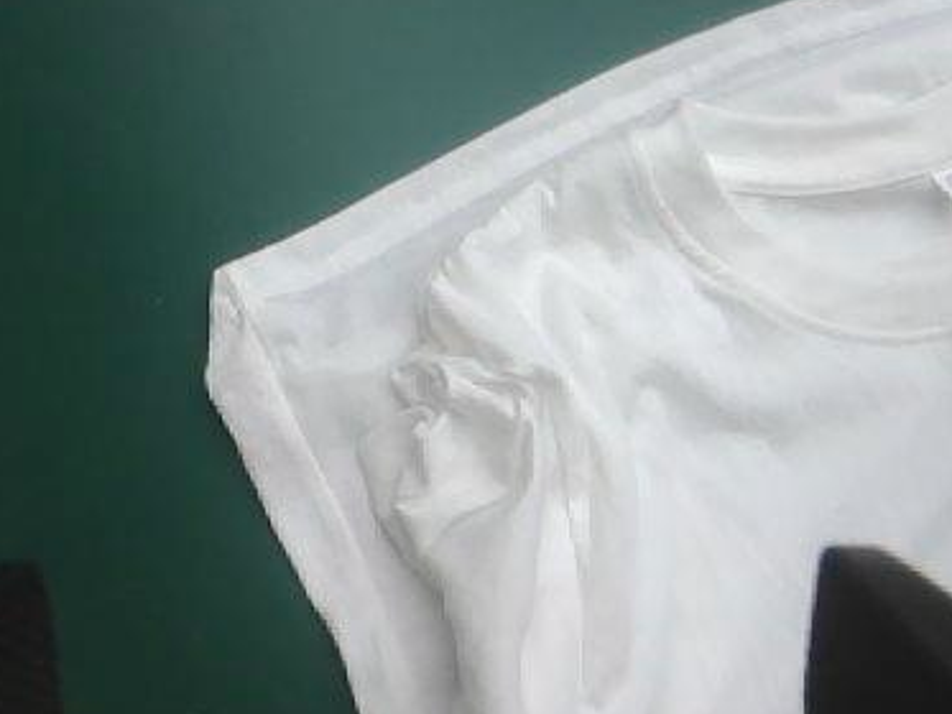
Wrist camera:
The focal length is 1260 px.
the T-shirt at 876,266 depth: 16.1 inches
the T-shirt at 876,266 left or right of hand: right
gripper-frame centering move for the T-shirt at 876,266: right 5.8 inches, down 2.3 inches
